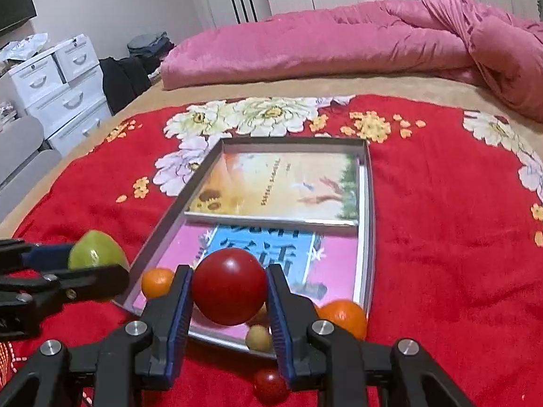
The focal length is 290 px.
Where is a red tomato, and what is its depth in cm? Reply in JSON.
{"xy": [230, 282], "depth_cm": 10.3}
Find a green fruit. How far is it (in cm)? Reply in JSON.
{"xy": [97, 248], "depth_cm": 16.5}
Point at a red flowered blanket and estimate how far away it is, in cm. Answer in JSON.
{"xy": [456, 178], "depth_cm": 28.1}
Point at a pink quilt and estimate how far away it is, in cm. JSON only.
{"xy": [375, 34], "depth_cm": 59.9}
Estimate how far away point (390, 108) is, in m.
0.429
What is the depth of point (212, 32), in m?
0.873
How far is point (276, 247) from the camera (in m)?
0.296
